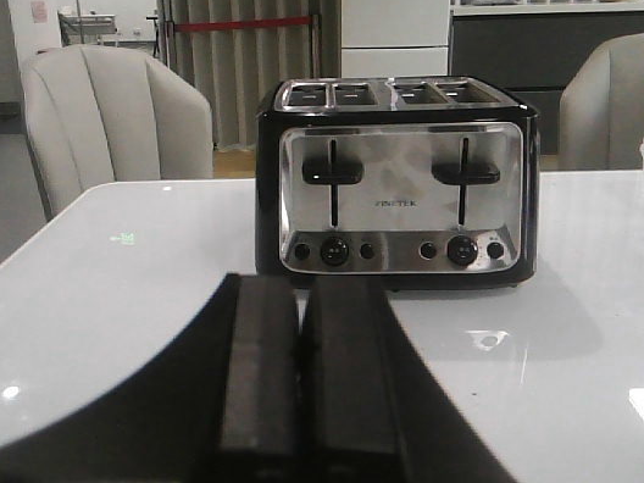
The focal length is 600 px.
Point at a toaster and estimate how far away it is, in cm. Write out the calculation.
Position in the image: (401, 179)
Opposite edges: (256, 182), (537, 182)
Size in the image = 537 - 256 = 281 px
Actual size: about 25.0 cm
Depth = focal length * actual size / size in the image = 600 * 25.0 / 281 = 53.4 cm
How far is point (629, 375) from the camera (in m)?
0.443
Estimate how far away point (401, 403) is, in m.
0.080
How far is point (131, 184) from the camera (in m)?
0.934
